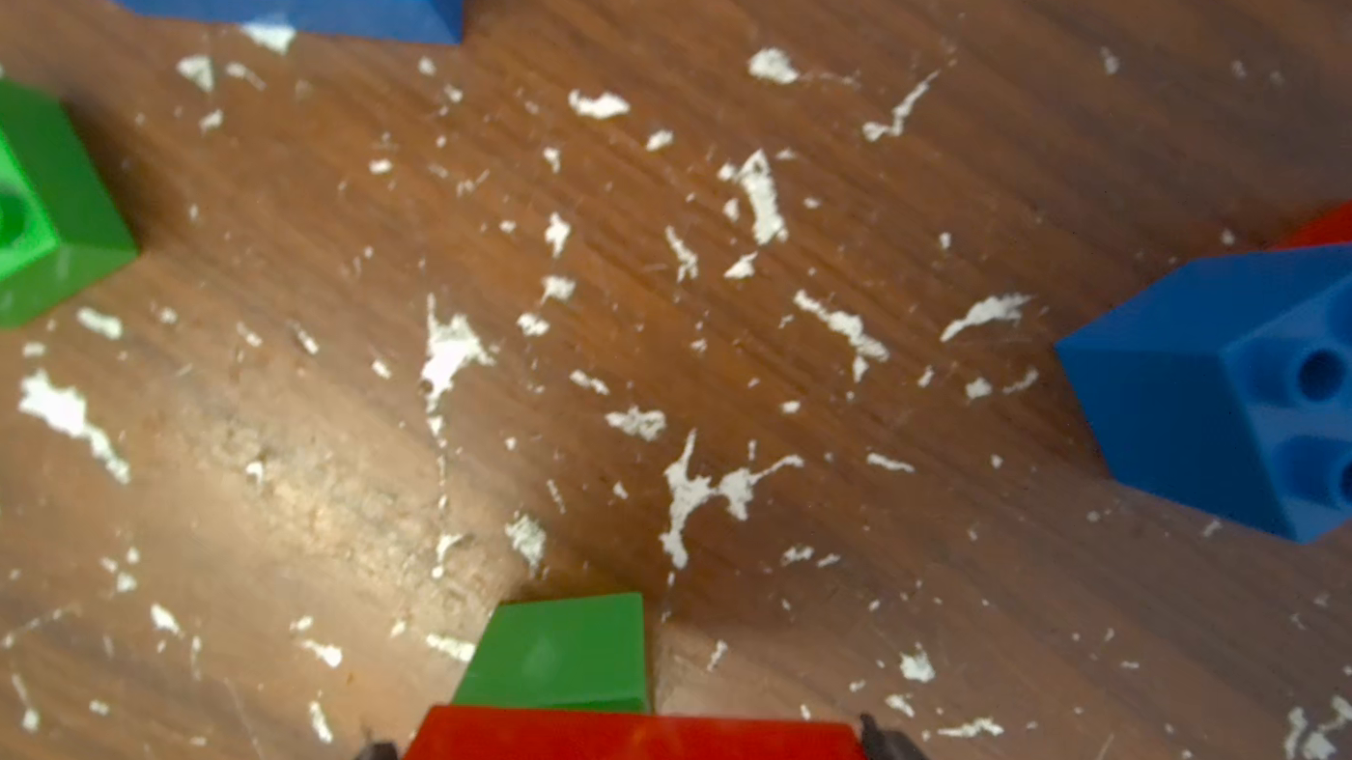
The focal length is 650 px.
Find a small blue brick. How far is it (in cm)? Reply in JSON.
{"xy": [1275, 384], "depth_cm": 9.2}
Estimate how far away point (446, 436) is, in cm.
13.4
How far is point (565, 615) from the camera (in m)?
0.128
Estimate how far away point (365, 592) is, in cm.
13.8
